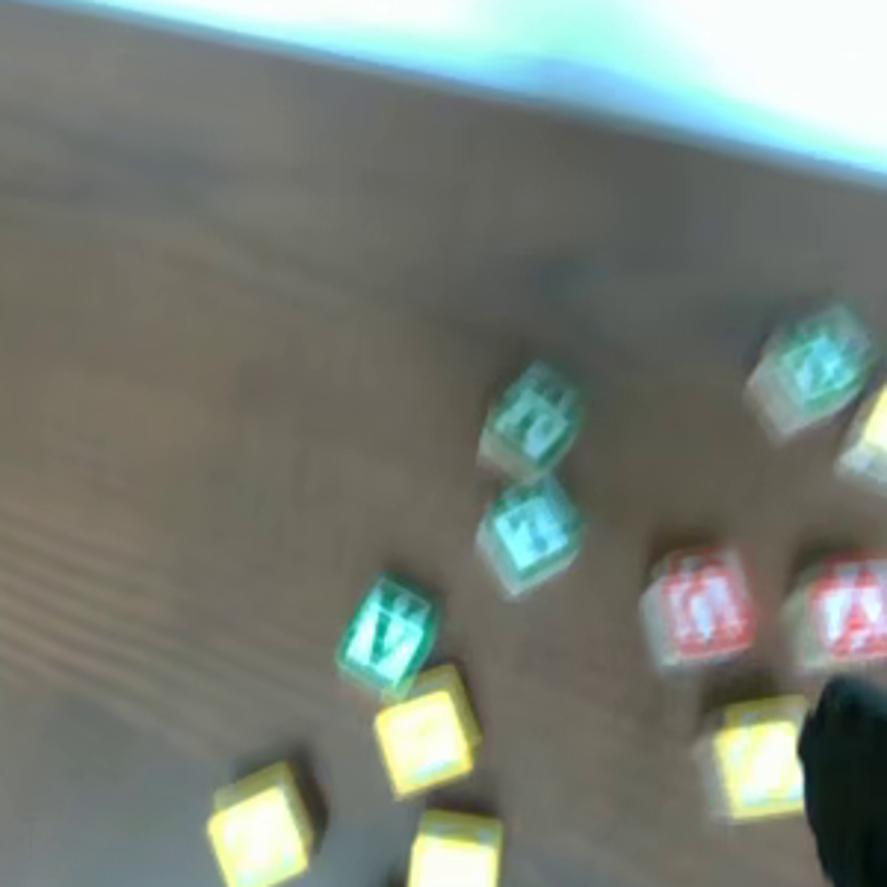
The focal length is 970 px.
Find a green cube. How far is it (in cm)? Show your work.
Location: (385, 646)
Opposite edges: (366, 685), (414, 590)
Apparent size = √((414 − 366)² + (685 − 590)²) = 106 px
Actual size ≈ 4.1 cm
Depth = focal length × actual size / apparent size = 970 × 4.1 / 106 = 37.5 cm
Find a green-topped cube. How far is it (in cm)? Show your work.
Location: (530, 427)
Opposite edges: (498, 404), (569, 446)
Apparent size = √((569 − 498)² + (446 − 404)²) = 82 px
Actual size ≈ 3.4 cm
Depth = focal length × actual size / apparent size = 970 × 3.4 / 82 = 40.2 cm
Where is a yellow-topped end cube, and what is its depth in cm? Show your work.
Location: (427, 728)
Opposite edges: (411, 690), (444, 782)
Apparent size = √((444 − 411)² + (782 − 690)²) = 98 px
Actual size ≈ 3.4 cm
Depth = focal length × actual size / apparent size = 970 × 3.4 / 98 = 33.7 cm
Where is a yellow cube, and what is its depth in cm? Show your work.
Location: (261, 823)
Opposite edges: (213, 847), (306, 816)
Apparent size = √((306 − 213)² + (847 − 816)²) = 98 px
Actual size ≈ 3.5 cm
Depth = focal length × actual size / apparent size = 970 × 3.5 / 98 = 34.6 cm
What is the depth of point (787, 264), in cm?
45.2
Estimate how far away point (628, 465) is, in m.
0.421
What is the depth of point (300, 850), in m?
0.345
